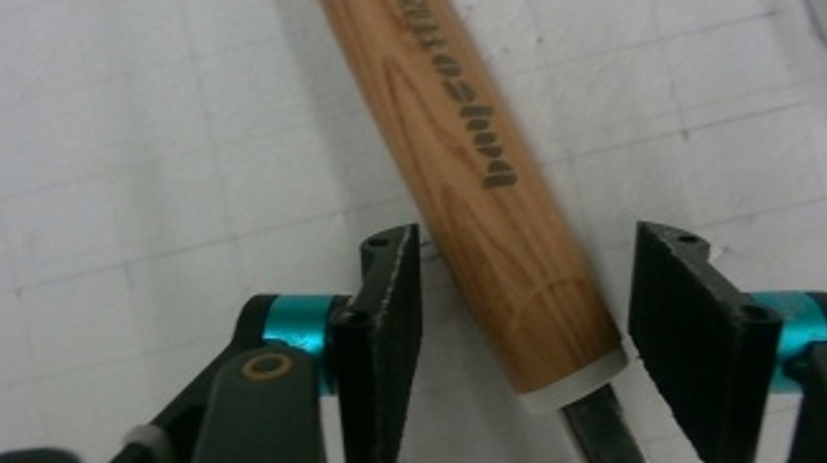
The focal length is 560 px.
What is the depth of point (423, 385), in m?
0.11
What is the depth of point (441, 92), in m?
0.09
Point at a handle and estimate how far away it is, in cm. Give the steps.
Position in the image: (466, 156)
Endpoints: (407, 184), (518, 129)
Size in the image = √((518 - 407)² + (184 - 129)²) = 124 px
Physical size ≈ 2.1 cm
Depth = focal length × physical size / size in the image = 560 × 2.1 / 124 = 9.5 cm
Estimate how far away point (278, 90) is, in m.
0.12
